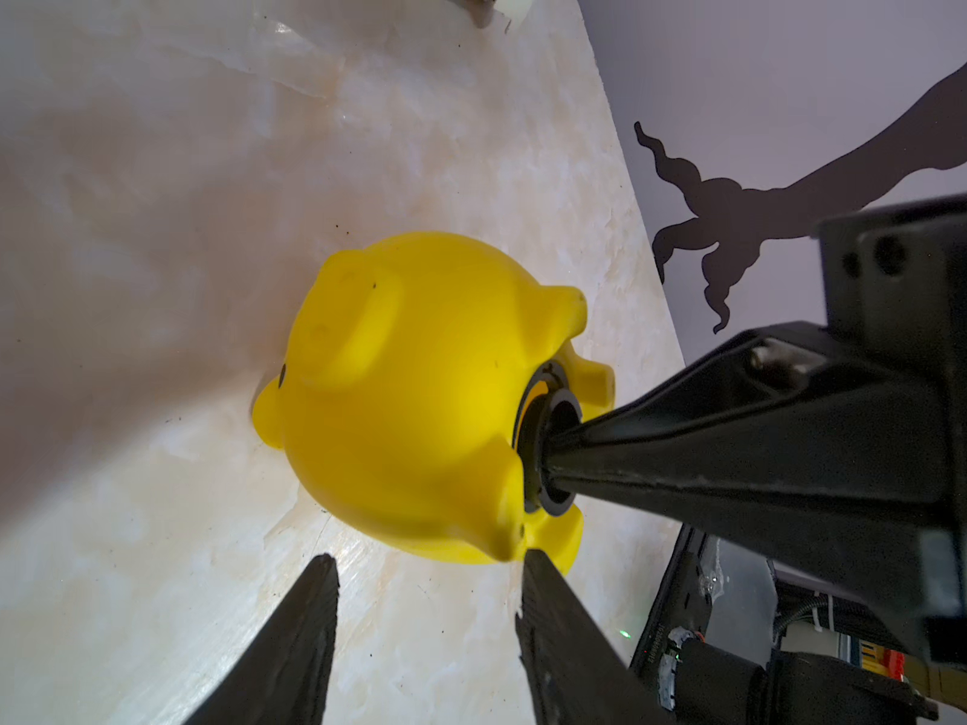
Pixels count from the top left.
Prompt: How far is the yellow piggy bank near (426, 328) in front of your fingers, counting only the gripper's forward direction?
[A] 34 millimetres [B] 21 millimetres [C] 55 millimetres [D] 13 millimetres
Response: [A]

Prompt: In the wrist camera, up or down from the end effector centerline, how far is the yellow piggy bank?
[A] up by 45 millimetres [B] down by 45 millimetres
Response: [A]

